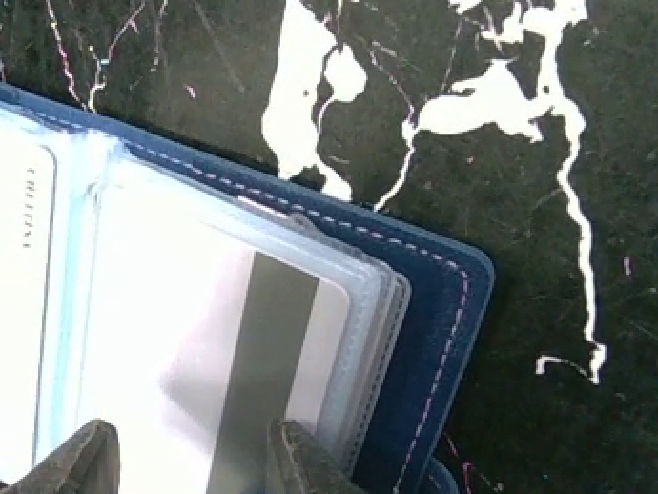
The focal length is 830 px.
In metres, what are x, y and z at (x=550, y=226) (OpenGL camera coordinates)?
(0.034, 0.003, -0.134)

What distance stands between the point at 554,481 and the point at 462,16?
79mm

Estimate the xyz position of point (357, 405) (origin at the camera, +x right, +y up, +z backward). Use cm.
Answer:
(0.5, -2.8, -14.6)

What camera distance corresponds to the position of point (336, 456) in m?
0.15

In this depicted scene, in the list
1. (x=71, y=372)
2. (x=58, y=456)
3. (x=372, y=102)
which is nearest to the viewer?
(x=58, y=456)

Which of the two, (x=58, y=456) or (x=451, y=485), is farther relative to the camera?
(x=451, y=485)

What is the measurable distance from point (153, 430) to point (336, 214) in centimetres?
6.0

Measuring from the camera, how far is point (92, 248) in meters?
0.16

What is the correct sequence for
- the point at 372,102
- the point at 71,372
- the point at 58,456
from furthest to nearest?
the point at 71,372 > the point at 372,102 > the point at 58,456

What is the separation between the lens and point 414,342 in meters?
0.15

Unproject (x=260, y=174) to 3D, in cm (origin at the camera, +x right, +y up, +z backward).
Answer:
(-1.3, 1.3, -15.3)

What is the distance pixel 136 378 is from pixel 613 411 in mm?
89

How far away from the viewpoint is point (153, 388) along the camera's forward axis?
163 millimetres

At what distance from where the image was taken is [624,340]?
0.441 ft

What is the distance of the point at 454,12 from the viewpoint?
13.2cm

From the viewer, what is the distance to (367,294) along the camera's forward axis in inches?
5.45

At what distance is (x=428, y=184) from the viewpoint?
14.1cm

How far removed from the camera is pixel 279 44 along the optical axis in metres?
0.14

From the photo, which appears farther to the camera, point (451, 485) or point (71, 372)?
point (71, 372)

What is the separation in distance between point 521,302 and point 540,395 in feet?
0.06

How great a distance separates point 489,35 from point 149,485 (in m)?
0.11

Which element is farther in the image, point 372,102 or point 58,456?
point 372,102

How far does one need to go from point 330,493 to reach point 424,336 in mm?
48
